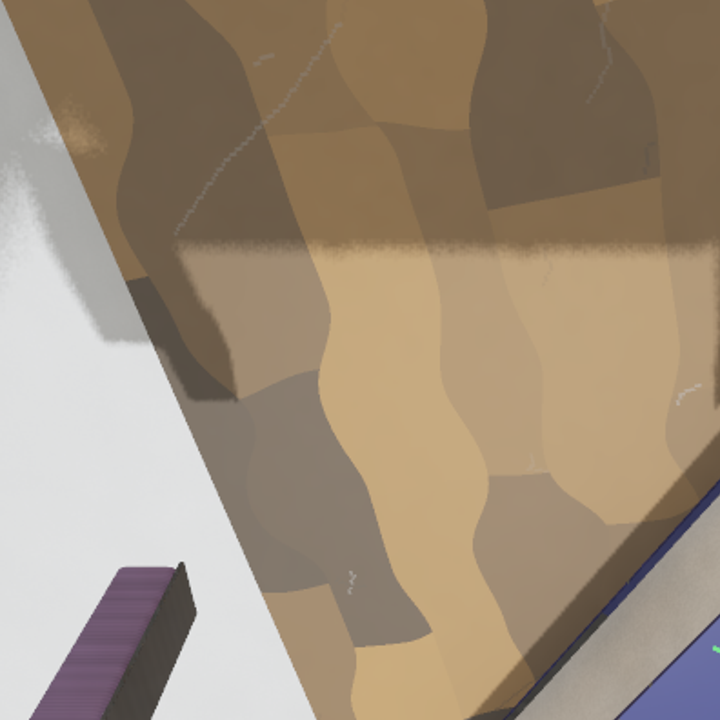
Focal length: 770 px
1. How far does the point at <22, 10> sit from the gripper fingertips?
The point at <22, 10> is 127 mm away.
